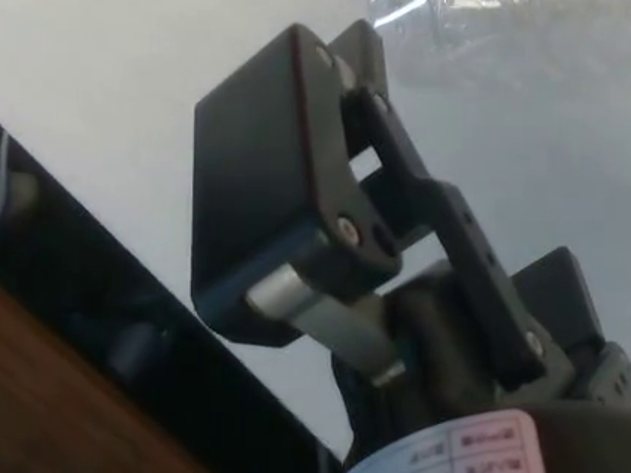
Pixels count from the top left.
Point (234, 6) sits 15.2 inches from the camera.
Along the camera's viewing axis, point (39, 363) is 29.2 inches out.
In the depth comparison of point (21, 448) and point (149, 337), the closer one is point (149, 337).
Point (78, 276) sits 24.9 inches from the camera.
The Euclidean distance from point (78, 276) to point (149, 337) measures 3.1 inches.
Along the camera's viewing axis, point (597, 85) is 14.0 inches out.
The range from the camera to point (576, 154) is 15.0 inches.
